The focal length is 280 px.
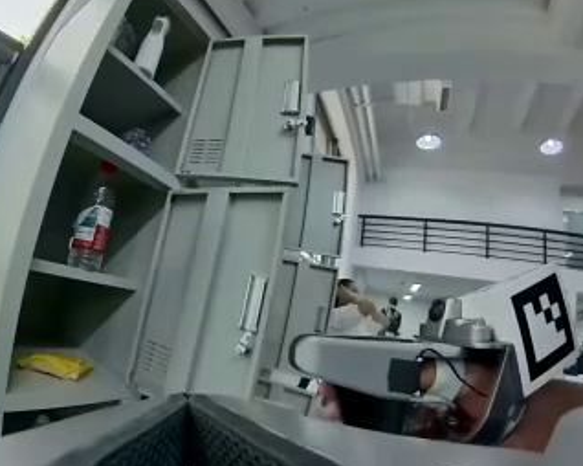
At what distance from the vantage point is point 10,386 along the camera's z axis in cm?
22.5

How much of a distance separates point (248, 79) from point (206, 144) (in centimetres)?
19.4

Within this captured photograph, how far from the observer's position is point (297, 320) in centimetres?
104.4

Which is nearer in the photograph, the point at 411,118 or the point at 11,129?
the point at 11,129

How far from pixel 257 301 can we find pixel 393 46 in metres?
1.902

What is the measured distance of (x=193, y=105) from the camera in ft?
1.996

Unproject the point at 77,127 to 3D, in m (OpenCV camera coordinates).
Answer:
(-0.310, -0.178, 0.330)

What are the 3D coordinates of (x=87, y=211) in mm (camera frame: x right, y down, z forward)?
(-361, -49, 408)

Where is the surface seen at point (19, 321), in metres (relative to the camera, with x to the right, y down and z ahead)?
(-0.719, 0.237, 0.479)

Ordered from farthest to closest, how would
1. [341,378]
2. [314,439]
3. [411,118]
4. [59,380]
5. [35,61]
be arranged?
1. [411,118]
2. [35,61]
3. [59,380]
4. [341,378]
5. [314,439]

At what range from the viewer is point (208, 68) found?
662 mm

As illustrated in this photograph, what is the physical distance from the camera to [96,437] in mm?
47

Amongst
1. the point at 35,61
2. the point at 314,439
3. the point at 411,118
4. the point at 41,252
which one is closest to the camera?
the point at 314,439

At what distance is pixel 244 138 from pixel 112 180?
290 millimetres

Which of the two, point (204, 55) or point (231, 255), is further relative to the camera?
point (204, 55)

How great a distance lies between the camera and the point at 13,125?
42.8cm

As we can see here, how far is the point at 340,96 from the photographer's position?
16.702 feet

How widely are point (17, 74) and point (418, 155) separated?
6.901 metres

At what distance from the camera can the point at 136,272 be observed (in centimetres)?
52.9

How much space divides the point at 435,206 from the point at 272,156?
6.332 m

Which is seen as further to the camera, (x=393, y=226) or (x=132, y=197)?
(x=393, y=226)

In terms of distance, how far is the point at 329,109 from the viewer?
5072 millimetres

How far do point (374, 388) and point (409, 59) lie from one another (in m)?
2.034
